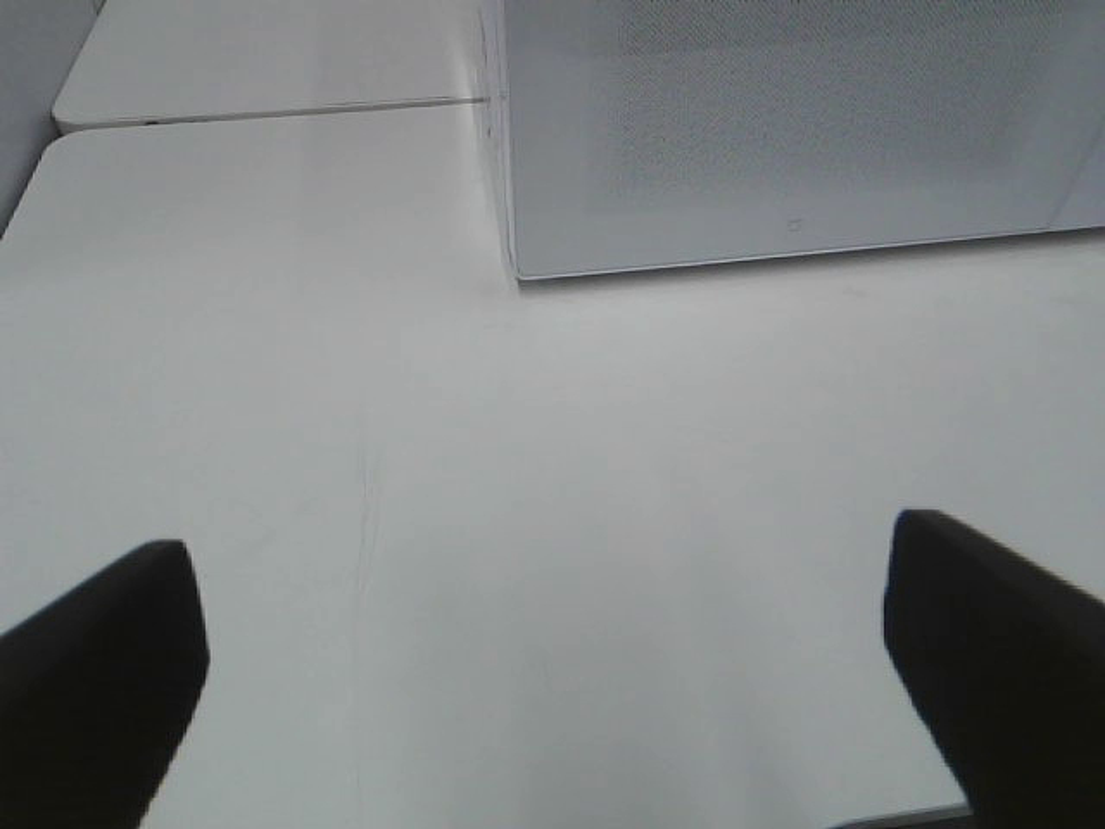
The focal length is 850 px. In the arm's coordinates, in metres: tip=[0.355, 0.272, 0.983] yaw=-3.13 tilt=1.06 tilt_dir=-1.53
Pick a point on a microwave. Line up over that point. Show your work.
Microwave: at (777, 121)
Where the gripper would land: below the picture
Gap right in the picture: about 0.122 m
Gap up in the picture: about 0.354 m
Picture right, in the arm's axes = (cos(yaw), sin(yaw)) = (cos(-3.13), sin(-3.13)) = (-1.000, -0.012)
Picture up, in the arm's axes = (-sin(yaw), cos(yaw)) = (0.012, -1.000)
Move = gap right * picture right + gap up * picture up = 0.122 * (-1.000, -0.012) + 0.354 * (0.012, -1.000) = (-0.118, -0.355) m
New position = tip + move = (0.355, 0.272) + (-0.118, -0.355) = (0.237, -0.083) m
Length of the move = sqrt((-0.118)^2 + (-0.355)^2) = 0.374 m
Lined up before moving (within 0.02 m)? 0.374 >= 0.02, so no
